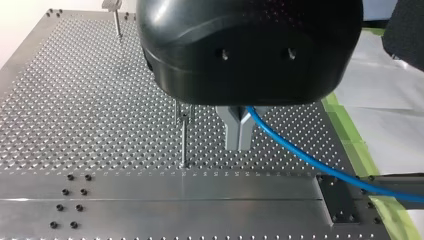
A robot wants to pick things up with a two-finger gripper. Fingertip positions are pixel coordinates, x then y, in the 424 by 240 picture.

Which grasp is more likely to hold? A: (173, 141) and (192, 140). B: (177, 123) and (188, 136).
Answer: B

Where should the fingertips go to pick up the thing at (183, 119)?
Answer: [[173, 130], [194, 130]]

